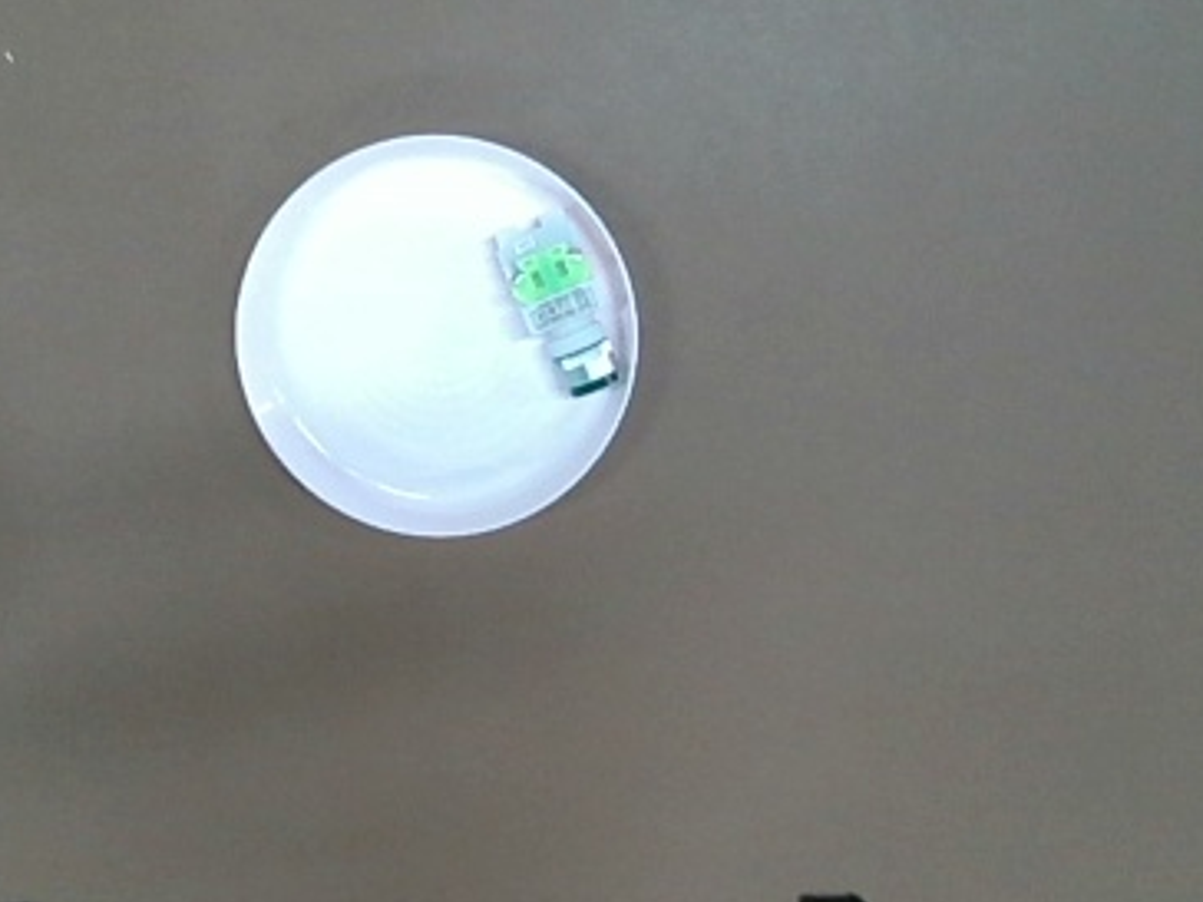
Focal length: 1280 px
Would the pink plate at (385, 391) have to move leftward in the picture to reach its centre? No.
If the camera pans steadily, which direction, left or right, keeps the pink plate at (385, 391) in view the longest? Left.
